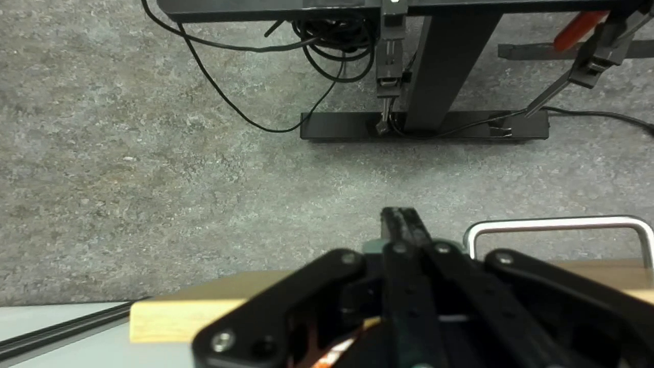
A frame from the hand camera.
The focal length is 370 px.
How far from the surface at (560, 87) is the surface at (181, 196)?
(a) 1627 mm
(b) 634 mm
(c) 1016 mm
(c)

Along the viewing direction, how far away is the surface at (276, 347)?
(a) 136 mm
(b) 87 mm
(b)

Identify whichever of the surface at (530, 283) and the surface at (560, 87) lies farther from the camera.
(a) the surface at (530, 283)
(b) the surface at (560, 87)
(b)

